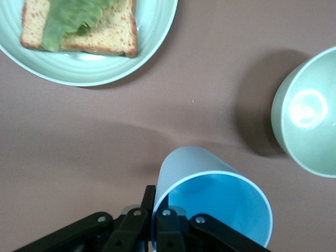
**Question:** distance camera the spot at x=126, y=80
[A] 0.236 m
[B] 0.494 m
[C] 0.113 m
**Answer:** [A]

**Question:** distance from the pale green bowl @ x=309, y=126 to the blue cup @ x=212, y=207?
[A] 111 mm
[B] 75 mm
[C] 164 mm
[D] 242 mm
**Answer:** [C]

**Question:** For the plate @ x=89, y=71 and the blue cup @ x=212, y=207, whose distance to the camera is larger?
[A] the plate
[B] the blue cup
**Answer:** [A]

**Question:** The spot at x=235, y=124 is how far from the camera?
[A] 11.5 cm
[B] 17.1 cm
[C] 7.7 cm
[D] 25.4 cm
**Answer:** [D]

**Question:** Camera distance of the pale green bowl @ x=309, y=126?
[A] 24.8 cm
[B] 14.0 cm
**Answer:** [A]

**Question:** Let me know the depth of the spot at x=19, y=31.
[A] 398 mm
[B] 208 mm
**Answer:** [B]

